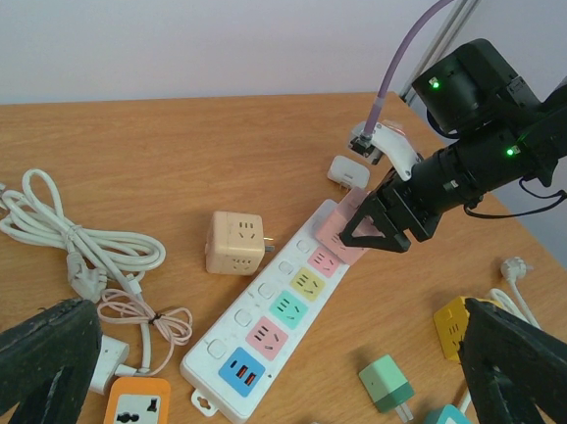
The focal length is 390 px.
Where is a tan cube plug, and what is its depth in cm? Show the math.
Position in the image: (235, 247)
Edge pixels: (233, 273), (238, 214)
Size in pixels = √((238 - 233)² + (273 - 214)²) = 59 px
Real size ≈ 6.8 cm
Depth = focal length · real size / size in pixels = 390 · 6.8 / 59 = 44.9 cm
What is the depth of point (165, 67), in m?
0.604
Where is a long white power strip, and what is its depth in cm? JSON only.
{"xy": [233, 364], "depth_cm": 35.9}
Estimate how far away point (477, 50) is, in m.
0.319
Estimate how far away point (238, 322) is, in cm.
38.6
